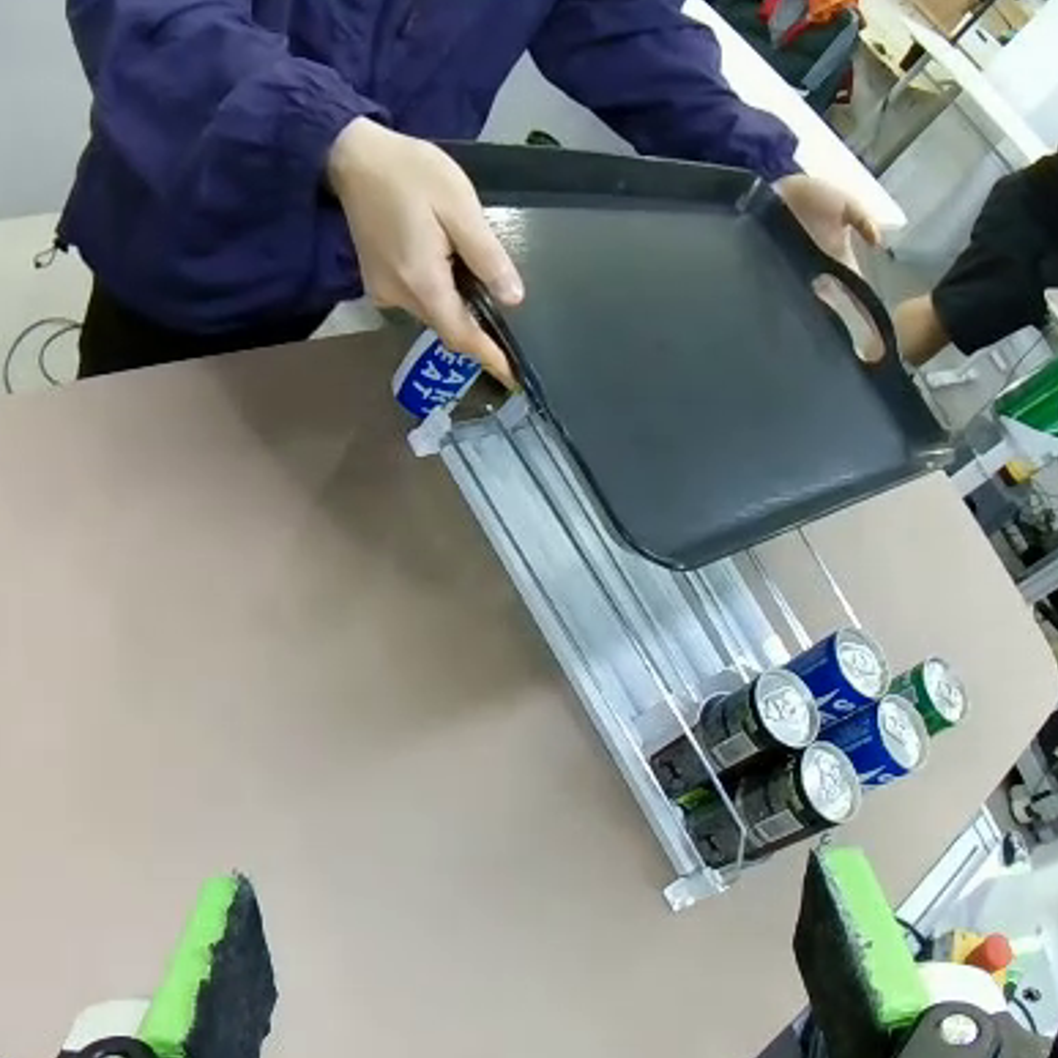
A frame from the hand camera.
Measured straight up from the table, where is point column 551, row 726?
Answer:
Its height is 0.0 inches.
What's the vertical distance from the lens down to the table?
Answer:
The camera is at 20.1 inches.
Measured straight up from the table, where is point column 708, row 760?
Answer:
It's 2.9 inches up.
